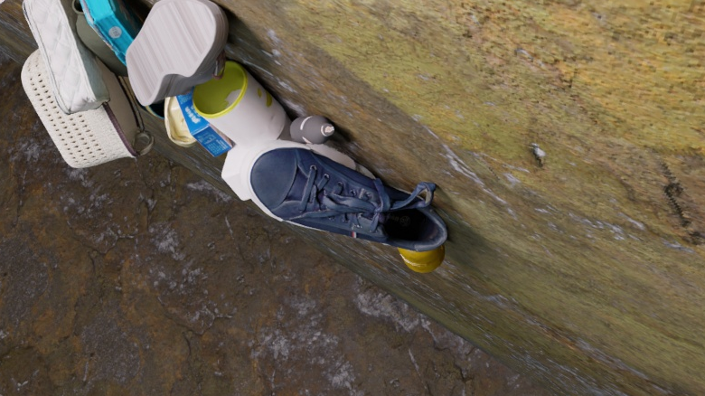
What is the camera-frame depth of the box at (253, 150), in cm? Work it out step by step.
Opposite edges: (222, 165), (333, 128)
Physical size parallel to the image plane ≈ 16.2 cm
Size in the image = sqrt((333 - 222)^2 + (165 - 128)^2) = 117 px
Focal length ≈ 830 px
Depth = focal length * physical size / size in the image = 830 * 16.2 / 117 = 114.9 cm
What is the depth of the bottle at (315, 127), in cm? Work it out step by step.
Opposite edges: (289, 129), (335, 129)
Physical size parallel to the image plane ≈ 5.9 cm
Size in the image = 335 - 289 = 46 px
Depth = focal length * physical size / size in the image = 830 * 5.9 / 46 = 106.5 cm
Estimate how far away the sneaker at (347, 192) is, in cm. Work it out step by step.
Opposite edges: (249, 171), (447, 226)
Physical size parallel to the image plane ≈ 26.0 cm
Size in the image = sqrt((447 - 249)^2 + (226 - 171)^2) = 205 px
Depth = focal length * physical size / size in the image = 830 * 26.0 / 205 = 105.3 cm
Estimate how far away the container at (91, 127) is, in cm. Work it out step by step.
Opposite edges: (35, 50), (97, 165)
Physical size parallel to the image plane ≈ 22.5 cm
Size in the image = sqrt((97 - 35)^2 + (165 - 50)^2) = 131 px
Depth = focal length * physical size / size in the image = 830 * 22.5 / 131 = 142.6 cm
